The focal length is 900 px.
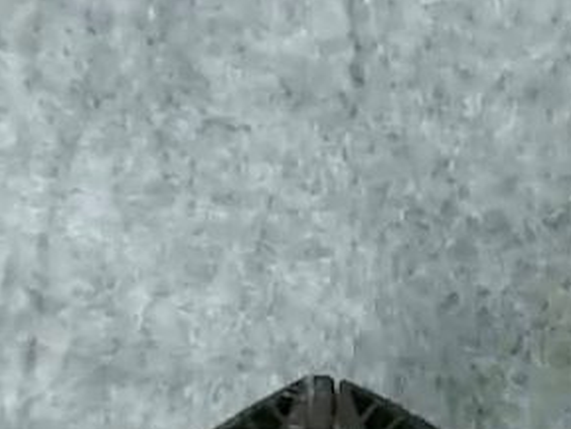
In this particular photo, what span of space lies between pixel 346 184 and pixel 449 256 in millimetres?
19

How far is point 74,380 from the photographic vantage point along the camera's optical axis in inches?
5.75

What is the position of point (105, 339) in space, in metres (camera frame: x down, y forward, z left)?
(0.020, 0.145, 0.028)

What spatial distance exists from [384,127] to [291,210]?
0.019m

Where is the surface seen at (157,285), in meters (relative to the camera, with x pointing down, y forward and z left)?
(0.011, 0.143, 0.020)

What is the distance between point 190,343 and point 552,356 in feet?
0.187

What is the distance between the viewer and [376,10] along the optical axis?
136 millimetres

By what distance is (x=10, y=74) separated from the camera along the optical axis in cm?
14.3

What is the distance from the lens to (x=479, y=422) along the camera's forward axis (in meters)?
0.139

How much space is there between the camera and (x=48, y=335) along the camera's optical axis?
0.146m

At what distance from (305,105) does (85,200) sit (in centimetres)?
3.7

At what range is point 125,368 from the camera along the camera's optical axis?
145 millimetres

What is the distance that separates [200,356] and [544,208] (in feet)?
0.193

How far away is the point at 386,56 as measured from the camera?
136 millimetres

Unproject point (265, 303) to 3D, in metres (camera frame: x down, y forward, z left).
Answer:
(0.014, 0.142, 0.003)

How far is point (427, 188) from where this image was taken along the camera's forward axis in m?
0.137

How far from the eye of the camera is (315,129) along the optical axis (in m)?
0.138
